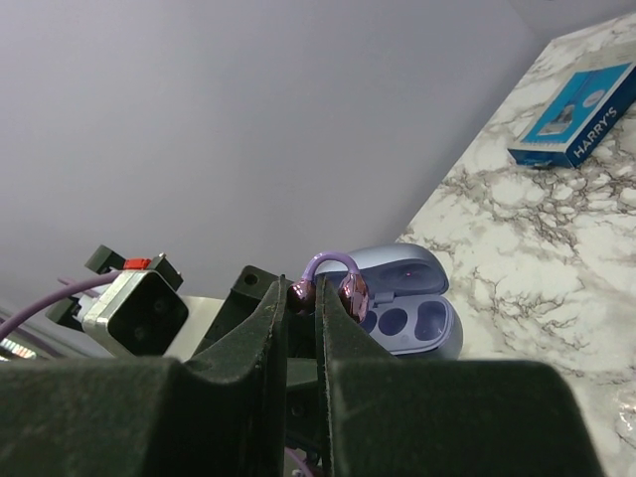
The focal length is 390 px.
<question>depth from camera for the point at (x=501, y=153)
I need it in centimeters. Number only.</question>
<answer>67.2</answer>
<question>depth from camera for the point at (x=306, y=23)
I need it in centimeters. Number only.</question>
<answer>68.6</answer>
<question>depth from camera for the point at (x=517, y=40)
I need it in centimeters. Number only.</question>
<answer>78.9</answer>
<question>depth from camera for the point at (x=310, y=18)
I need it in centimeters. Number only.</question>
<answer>68.6</answer>
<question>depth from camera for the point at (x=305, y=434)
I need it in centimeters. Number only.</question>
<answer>18.9</answer>
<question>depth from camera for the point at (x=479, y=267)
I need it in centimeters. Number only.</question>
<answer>54.5</answer>
